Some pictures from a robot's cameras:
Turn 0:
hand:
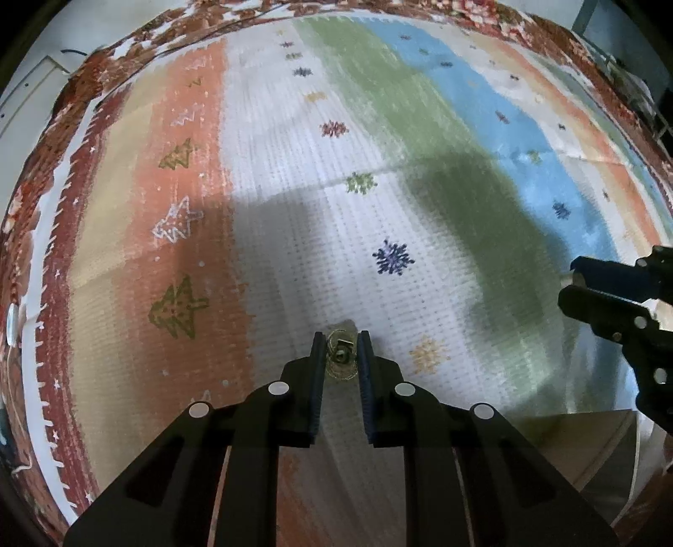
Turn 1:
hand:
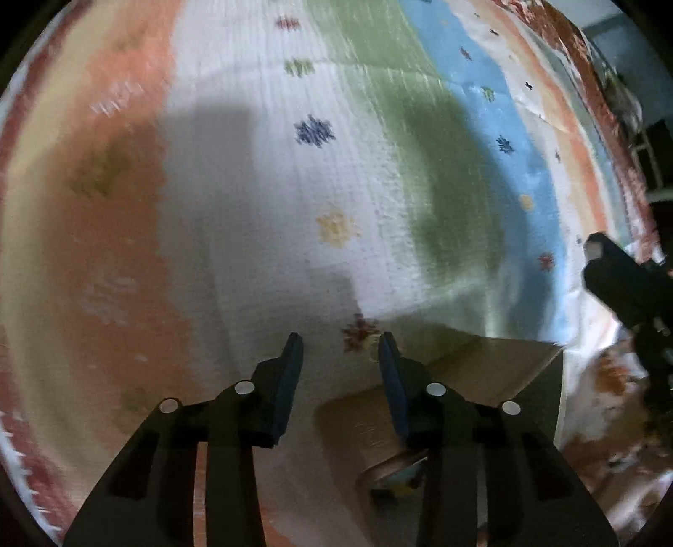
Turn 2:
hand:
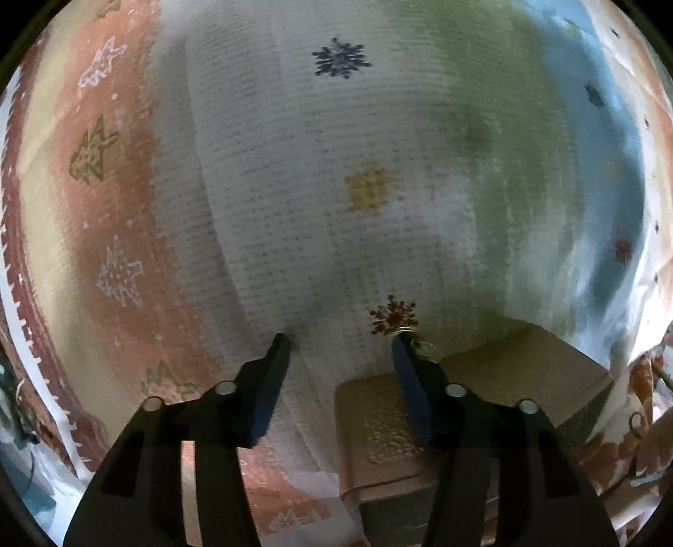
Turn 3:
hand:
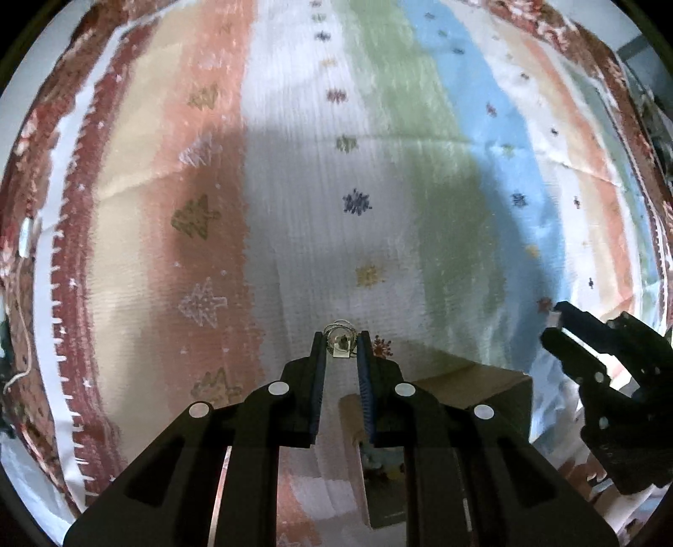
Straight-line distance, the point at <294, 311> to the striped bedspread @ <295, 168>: 12 centimetres.
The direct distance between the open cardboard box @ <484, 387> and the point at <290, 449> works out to 16 centimetres.
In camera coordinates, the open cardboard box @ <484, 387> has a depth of 15 centimetres.
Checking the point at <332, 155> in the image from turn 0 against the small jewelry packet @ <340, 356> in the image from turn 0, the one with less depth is the small jewelry packet @ <340, 356> in the image from turn 0.
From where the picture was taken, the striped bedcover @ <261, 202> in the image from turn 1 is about 12 centimetres away.
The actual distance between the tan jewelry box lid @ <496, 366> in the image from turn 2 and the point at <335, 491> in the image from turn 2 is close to 17 centimetres.
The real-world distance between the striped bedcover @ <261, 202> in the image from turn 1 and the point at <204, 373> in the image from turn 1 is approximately 9 centimetres.
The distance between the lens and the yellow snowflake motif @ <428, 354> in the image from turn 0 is 13 centimetres.
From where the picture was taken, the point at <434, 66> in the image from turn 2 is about 8 centimetres away.
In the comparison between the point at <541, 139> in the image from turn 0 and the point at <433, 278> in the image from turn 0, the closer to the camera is the point at <433, 278> in the image from turn 0.
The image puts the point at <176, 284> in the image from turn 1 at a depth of 11 centimetres.
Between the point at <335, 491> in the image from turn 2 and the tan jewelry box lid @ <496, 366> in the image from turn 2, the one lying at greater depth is the point at <335, 491> in the image from turn 2.
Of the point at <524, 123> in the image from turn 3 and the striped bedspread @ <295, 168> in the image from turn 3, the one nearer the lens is the striped bedspread @ <295, 168> in the image from turn 3.
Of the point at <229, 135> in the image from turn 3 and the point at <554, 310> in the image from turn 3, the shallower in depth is the point at <554, 310> in the image from turn 3.
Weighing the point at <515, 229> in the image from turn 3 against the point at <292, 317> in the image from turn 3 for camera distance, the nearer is the point at <292, 317> in the image from turn 3.
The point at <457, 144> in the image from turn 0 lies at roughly 18 centimetres from the camera.
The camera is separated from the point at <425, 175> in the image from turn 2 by 10 centimetres.
